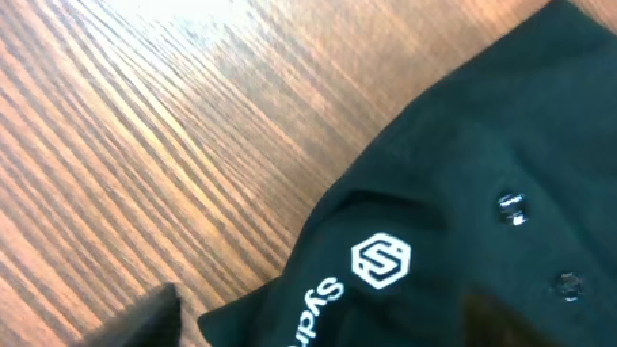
Distance, the surface at x=278, y=3 to the surface at x=35, y=309? Round it.
=> around 17 cm
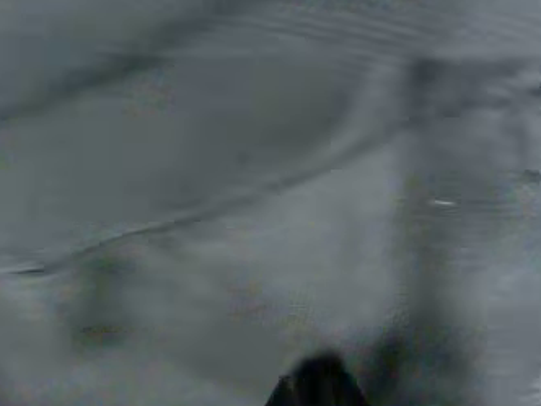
Distance, the surface at x=228, y=255 to the surface at x=193, y=134? Round it.
=> around 2 cm
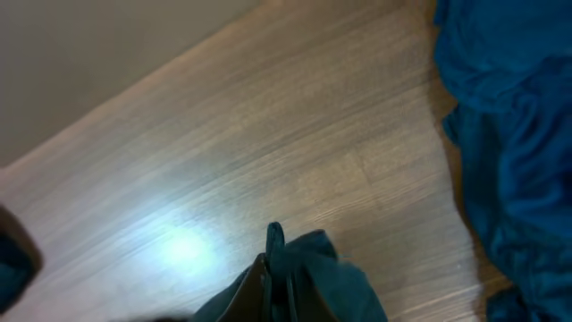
Distance, the surface at x=564, y=255 to the surface at x=231, y=182? Round it.
=> around 40 cm
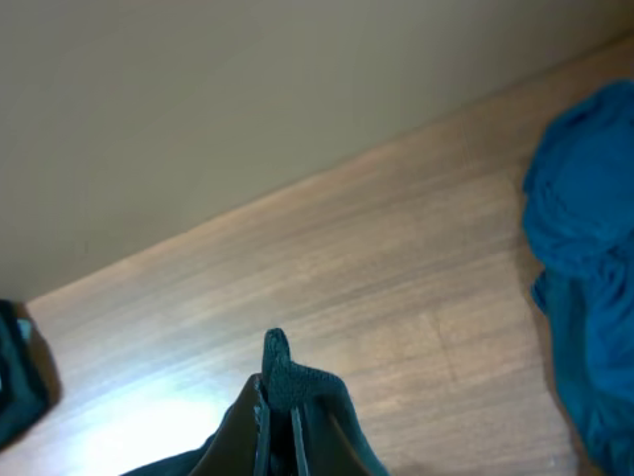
Distance, the surface at x=171, y=380 to the surface at x=53, y=358? Round it.
=> around 25 cm
